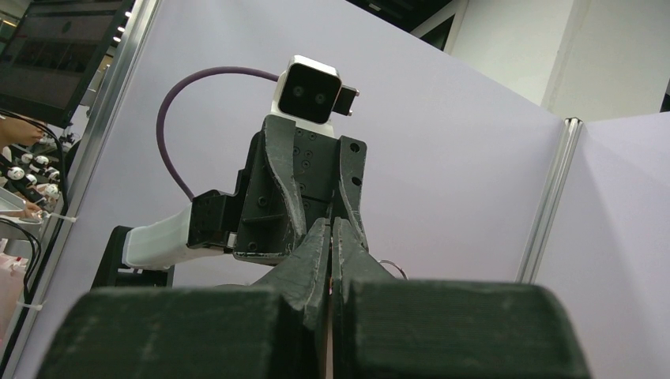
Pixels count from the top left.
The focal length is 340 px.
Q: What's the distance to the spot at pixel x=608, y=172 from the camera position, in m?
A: Somewhere near 0.797m.
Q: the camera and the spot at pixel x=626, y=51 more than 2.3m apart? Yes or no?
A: No
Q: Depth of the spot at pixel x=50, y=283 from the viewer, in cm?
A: The depth is 58.4cm.
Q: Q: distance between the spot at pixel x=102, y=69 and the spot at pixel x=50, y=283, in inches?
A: 15.1in or so.
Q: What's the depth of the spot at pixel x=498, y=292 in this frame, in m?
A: 0.034m or so.
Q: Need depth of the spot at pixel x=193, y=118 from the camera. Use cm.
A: It's 63.8cm away.
